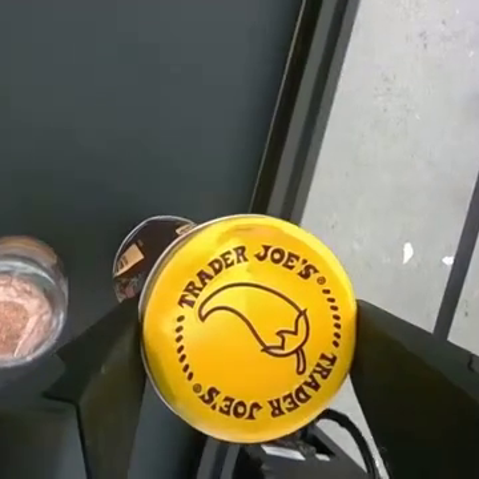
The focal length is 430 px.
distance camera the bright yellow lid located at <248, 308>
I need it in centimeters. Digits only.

9.0

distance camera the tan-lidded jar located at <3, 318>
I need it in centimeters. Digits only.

14.1

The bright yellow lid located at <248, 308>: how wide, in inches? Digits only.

1.8

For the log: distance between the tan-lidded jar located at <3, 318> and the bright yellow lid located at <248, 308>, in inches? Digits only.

3.6

